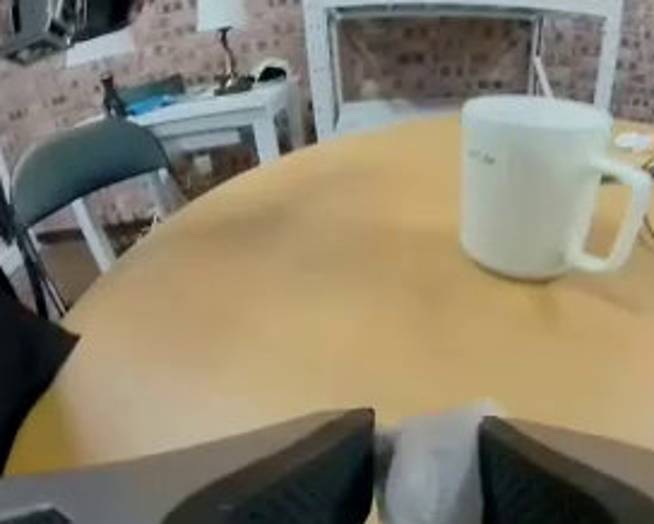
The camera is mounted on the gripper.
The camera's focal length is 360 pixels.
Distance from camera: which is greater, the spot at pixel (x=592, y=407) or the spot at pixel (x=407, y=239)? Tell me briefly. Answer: The spot at pixel (x=407, y=239) is further.
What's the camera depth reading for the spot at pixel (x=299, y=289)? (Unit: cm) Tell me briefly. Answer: The spot at pixel (x=299, y=289) sits about 24.0 cm away.
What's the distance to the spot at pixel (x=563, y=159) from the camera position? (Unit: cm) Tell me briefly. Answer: It's 15.1 cm away.
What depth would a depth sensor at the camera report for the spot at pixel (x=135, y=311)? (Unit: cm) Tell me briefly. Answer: Maybe 25.2 cm.
